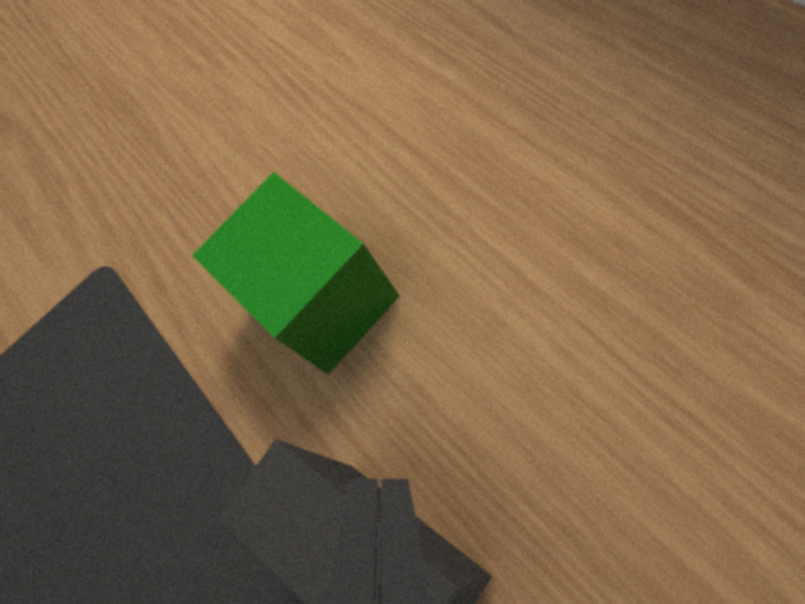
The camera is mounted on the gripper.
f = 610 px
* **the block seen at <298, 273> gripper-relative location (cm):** left 3.7 / up 3.5 / forward 14.7
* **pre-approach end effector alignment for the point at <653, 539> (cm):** right 11.4 / down 7.3
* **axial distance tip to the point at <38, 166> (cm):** 33.1
